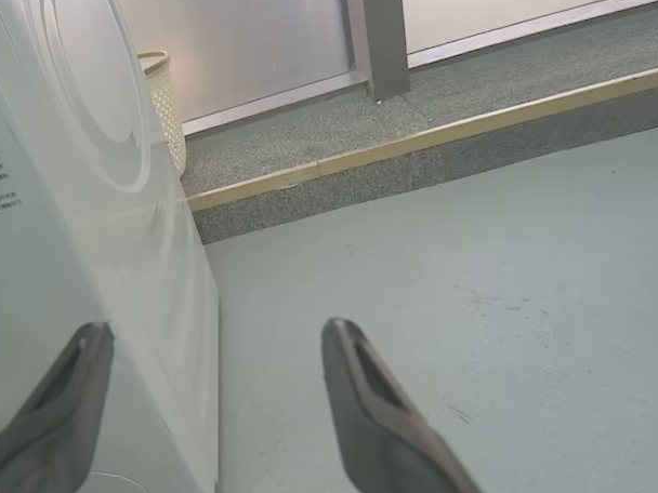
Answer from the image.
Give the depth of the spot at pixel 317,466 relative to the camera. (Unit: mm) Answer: ~651 mm
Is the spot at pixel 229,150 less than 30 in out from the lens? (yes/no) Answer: no
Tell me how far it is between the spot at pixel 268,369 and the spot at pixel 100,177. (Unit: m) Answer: ~0.435 m
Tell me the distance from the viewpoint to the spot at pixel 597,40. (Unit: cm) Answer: ~131.8 cm
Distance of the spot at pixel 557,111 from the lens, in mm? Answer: ~1144 mm
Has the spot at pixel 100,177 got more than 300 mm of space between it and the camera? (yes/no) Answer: yes
